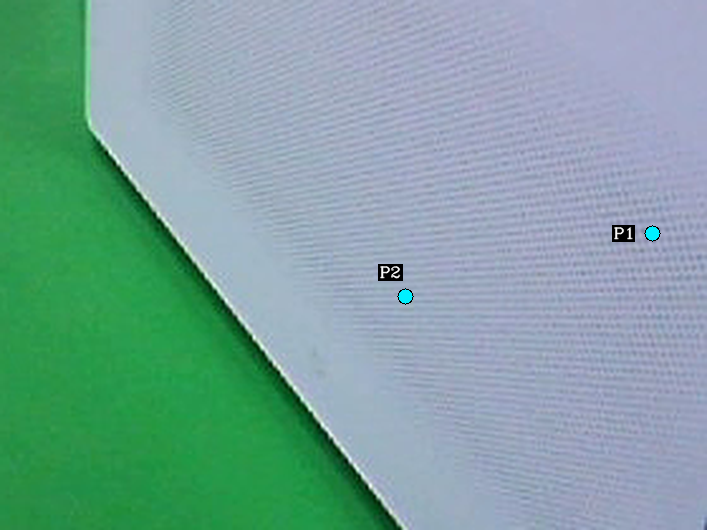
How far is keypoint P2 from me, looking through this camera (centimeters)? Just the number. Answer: 37.3
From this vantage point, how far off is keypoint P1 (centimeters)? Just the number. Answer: 28.3
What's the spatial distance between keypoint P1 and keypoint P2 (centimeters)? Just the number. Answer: 10.4
